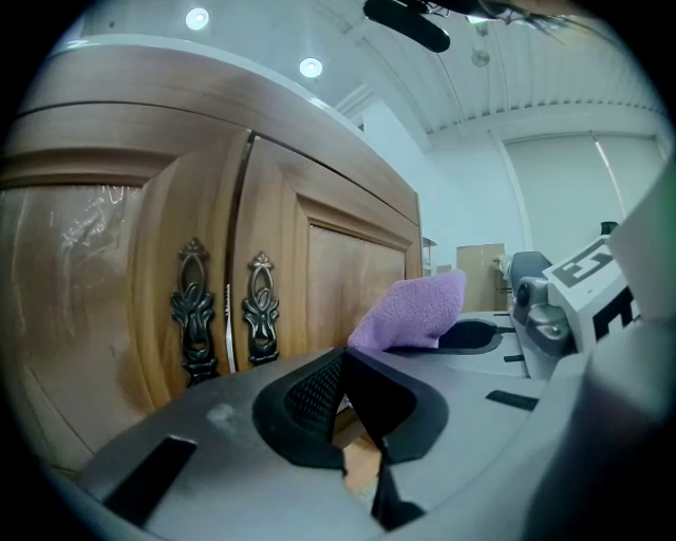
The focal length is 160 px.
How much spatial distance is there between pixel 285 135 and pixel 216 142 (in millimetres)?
51

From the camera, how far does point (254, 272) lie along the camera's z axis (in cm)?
8.0

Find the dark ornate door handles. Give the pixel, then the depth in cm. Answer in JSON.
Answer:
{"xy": [194, 315], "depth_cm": 5.6}

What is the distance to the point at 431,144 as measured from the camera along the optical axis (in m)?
1.928

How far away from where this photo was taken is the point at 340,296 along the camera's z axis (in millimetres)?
135

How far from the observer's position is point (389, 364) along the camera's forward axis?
0.260 ft

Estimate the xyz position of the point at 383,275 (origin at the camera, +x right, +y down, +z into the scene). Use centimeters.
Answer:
(5.0, 0.5, 18.6)

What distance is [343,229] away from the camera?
13.8cm

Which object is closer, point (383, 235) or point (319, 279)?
point (319, 279)

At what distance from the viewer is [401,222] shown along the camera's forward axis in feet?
0.706

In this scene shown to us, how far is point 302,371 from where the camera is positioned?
0.239 feet

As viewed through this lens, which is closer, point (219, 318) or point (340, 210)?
point (219, 318)

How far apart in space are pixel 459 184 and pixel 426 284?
253.3 centimetres

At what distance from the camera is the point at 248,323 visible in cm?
7.6

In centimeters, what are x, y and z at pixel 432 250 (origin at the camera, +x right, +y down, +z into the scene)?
(124.5, -27.1, 200.9)

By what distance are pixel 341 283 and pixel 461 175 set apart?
261.9 centimetres

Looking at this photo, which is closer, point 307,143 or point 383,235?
point 307,143

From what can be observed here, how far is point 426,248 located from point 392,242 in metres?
2.076

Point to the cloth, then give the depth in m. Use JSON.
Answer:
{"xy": [407, 312], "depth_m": 0.103}
